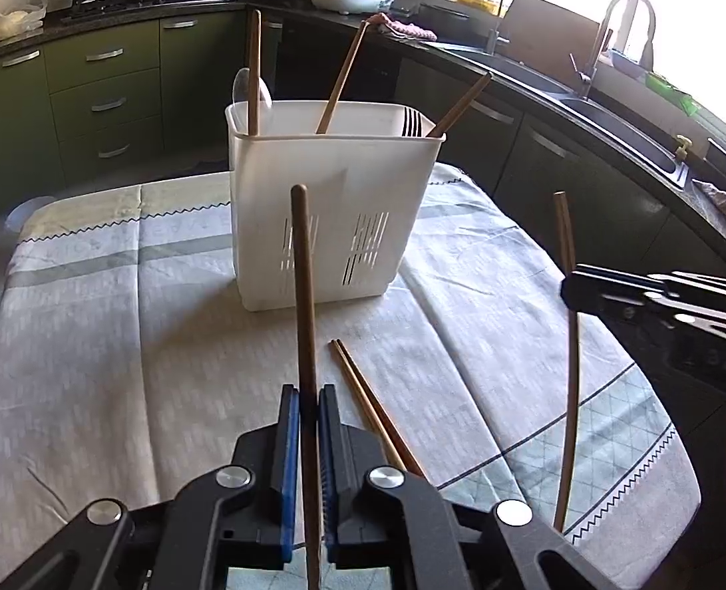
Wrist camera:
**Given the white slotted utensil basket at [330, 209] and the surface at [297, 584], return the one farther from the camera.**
The white slotted utensil basket at [330, 209]

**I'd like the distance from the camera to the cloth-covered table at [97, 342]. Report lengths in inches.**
About 10.7 inches

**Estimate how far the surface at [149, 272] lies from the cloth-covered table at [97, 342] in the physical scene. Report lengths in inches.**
About 3.4 inches

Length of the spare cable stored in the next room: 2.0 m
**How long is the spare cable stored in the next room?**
2.0 m

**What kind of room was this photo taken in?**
It was taken in a kitchen.

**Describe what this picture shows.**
A black gripper holds a wooden chopstick upright over a cloth-covered table, with more chopsticks lying nearby, a white slotted container of utensils behind, and another gripper at the right holding a chopstick.

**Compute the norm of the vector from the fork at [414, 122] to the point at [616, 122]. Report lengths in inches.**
About 42.8 inches

